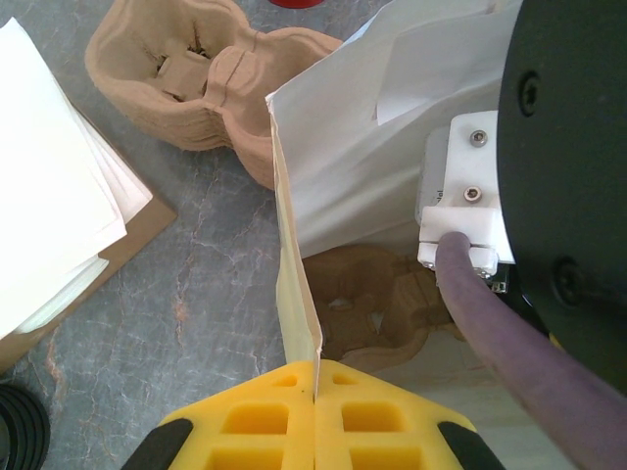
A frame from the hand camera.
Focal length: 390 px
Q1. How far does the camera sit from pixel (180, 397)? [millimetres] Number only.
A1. 318

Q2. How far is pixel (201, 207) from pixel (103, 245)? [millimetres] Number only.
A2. 93

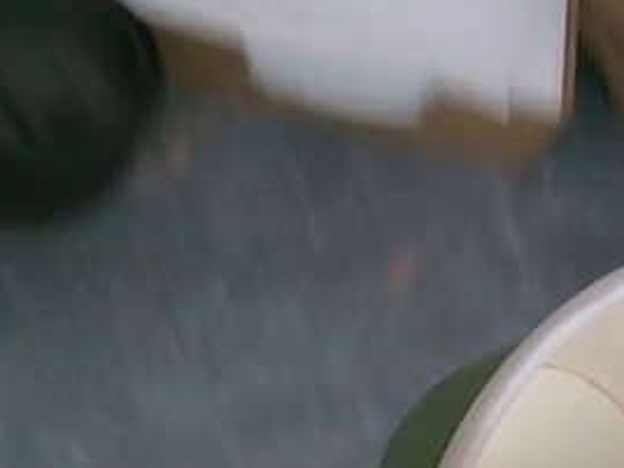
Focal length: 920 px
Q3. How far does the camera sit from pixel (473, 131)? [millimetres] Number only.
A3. 419

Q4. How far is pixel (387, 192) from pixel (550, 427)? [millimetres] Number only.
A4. 292

